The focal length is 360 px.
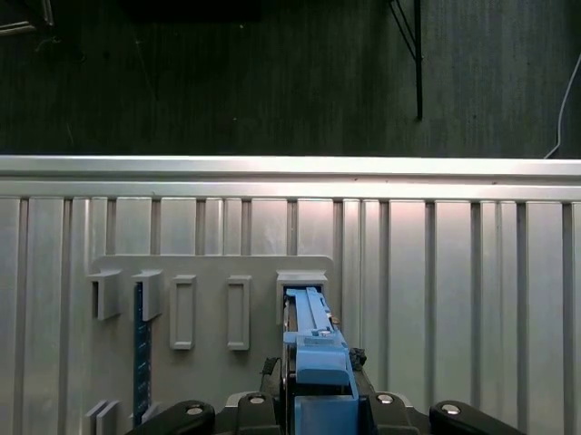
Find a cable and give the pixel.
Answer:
(418, 54)

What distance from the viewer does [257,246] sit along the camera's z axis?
30.9cm

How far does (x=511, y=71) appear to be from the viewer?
1.14 m

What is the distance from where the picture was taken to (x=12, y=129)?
1.15m

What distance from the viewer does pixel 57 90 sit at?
3.783 feet

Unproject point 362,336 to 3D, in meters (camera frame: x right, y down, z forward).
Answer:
(0.062, 0.099, 0.308)

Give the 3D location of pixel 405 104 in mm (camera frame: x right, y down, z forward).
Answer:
(363, -371, 1132)

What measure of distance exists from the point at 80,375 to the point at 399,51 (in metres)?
1.20

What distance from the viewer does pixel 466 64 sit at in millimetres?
1136

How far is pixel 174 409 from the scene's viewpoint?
10.3cm

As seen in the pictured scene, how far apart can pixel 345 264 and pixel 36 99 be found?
129.0 centimetres

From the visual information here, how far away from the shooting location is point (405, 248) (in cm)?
31.0

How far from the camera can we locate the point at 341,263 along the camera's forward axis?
31.1 centimetres

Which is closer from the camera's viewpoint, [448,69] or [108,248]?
[108,248]

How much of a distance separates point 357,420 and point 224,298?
7.83 inches

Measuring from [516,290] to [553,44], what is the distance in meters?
1.23

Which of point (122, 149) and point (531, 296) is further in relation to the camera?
point (122, 149)
